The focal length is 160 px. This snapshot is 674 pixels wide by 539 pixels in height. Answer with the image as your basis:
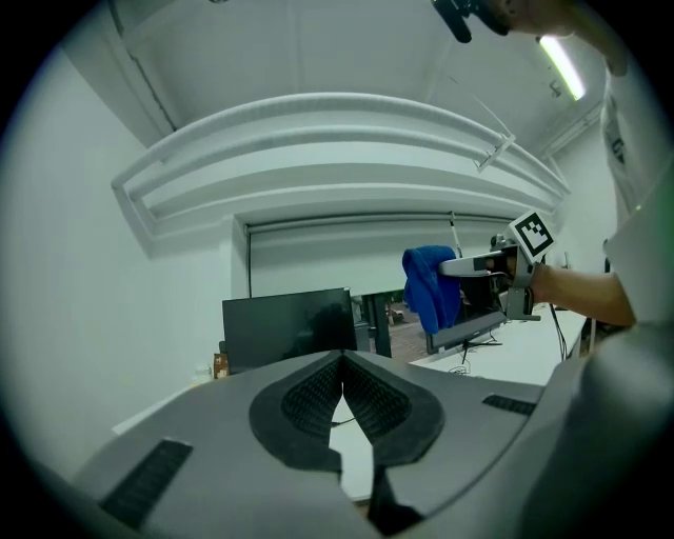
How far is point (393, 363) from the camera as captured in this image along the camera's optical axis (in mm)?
88

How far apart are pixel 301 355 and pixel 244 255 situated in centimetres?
83.2

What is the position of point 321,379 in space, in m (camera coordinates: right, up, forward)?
(-0.010, -0.064, 0.082)

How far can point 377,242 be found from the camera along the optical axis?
3.877ft

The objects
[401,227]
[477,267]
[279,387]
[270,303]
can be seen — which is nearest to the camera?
[279,387]

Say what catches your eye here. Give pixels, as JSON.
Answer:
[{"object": "strip light", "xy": [562, 65]}]

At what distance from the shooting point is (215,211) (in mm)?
937

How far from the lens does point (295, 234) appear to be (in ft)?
3.785

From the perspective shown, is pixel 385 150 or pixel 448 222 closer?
pixel 385 150

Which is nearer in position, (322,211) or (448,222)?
(322,211)

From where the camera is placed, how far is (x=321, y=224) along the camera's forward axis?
117.2cm

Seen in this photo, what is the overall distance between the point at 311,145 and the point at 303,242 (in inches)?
27.05

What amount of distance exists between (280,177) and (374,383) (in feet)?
3.850

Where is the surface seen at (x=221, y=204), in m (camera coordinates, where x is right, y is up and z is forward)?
(-0.844, 0.474, 0.949)

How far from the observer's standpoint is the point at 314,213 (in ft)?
3.636

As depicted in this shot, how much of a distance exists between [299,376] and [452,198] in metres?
1.527

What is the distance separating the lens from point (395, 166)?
952 millimetres

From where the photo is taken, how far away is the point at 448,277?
236 millimetres
